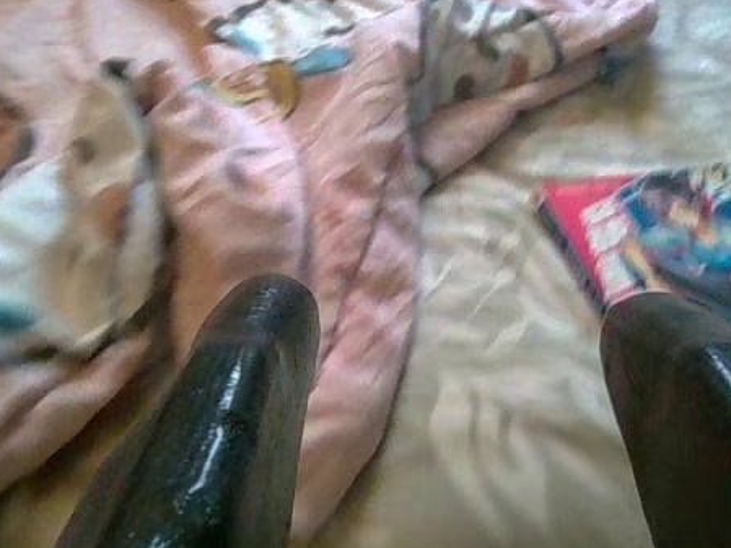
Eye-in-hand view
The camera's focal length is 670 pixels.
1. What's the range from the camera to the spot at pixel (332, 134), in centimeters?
38 centimeters
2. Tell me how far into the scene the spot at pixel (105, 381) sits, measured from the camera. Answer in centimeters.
29 centimeters
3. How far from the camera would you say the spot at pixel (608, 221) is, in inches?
16 inches
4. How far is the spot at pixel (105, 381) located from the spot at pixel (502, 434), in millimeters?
180 millimeters
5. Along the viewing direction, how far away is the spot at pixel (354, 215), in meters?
0.35 meters
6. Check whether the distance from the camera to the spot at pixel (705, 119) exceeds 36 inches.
Nope
